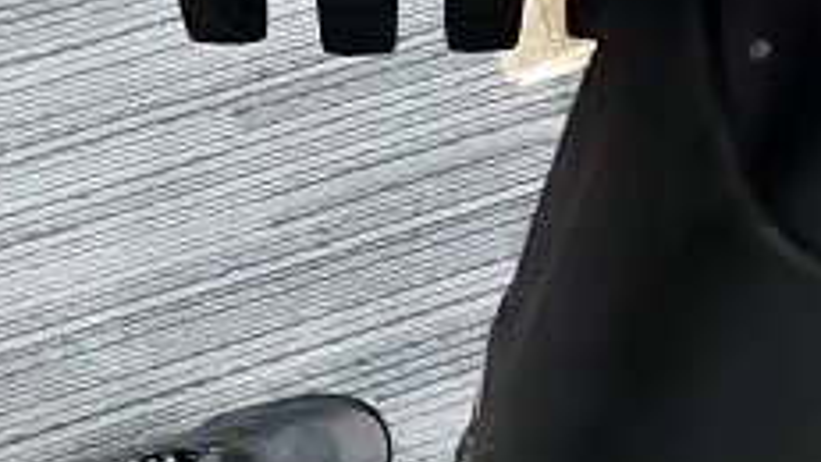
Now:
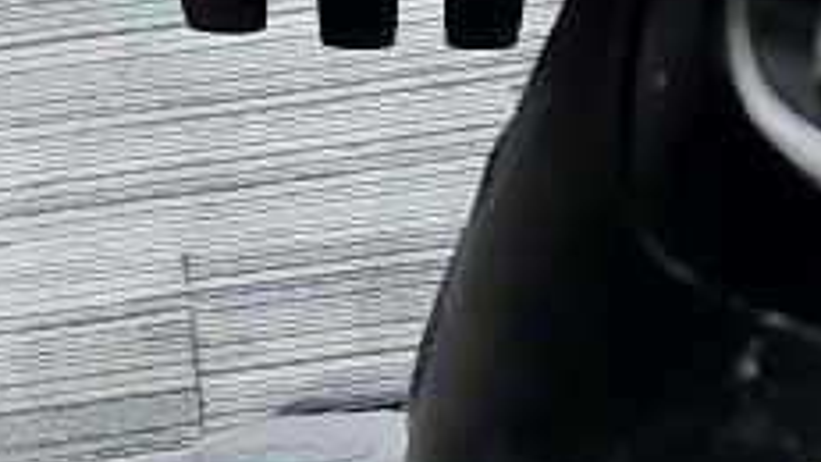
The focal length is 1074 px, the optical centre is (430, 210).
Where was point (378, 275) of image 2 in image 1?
[130, 323]
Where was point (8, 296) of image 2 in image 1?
out of view
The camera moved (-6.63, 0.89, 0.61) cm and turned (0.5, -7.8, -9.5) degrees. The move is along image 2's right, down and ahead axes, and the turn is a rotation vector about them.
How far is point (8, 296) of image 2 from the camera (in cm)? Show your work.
Match in image 1: out of view, so can't triangulate
Estimated depth ≈ 62.4 cm
